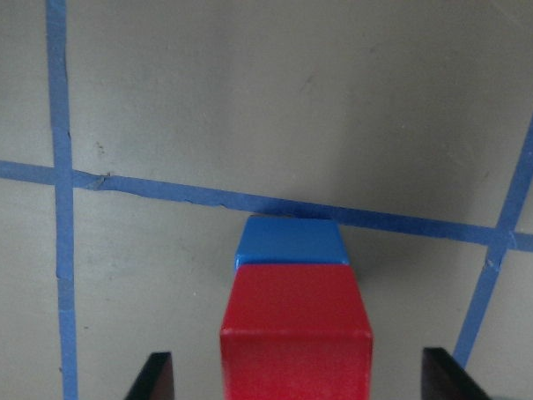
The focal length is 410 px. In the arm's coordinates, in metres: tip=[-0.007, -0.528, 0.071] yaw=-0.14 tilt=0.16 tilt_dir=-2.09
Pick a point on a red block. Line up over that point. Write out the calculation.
Red block: at (296, 334)
Where the gripper would land: (294, 358)
Error right in the image ≈ 0.001 m
Error up in the image ≈ 0.024 m
Image right, in the arm's axes = (cos(yaw), sin(yaw)) = (cos(-0.14), sin(-0.14)) = (0.990, -0.140)
Image up, in the arm's axes = (-sin(yaw), cos(yaw)) = (0.140, 0.990)
Move = error right × image right + error up × image up = 0.001 × (0.990, -0.140) + 0.024 × (0.140, 0.990) = (0.004, 0.024) m
Target = tip + move = (-0.007, -0.528) + (0.004, 0.024) = (-0.003, -0.504) m
Length of the move = √(0.004² + 0.024²) = 0.024 m
Already lined up (within 0.02 m)? 0.024 ≥ 0.02, so no
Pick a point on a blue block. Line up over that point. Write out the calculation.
Blue block: at (271, 240)
Where the gripper would land: (294, 358)
Error right in the image ≈ -0.010 m
Error up in the image ≈ 0.035 m
Image right, in the arm's axes = (cos(yaw), sin(yaw)) = (cos(-0.14), sin(-0.14)) = (0.990, -0.140)
Image up, in the arm's axes = (-sin(yaw), cos(yaw)) = (0.140, 0.990)
Move = error right × image right + error up × image up = -0.010 × (0.990, -0.140) + 0.035 × (0.140, 0.990) = (-0.005, 0.036) m
Target = tip + move = (-0.007, -0.528) + (-0.005, 0.036) = (-0.012, -0.492) m
Length of the move = √((-0.005)² + 0.036²) = 0.036 m
Already lined up (within 0.02 m)? 0.036 ≥ 0.02, so no
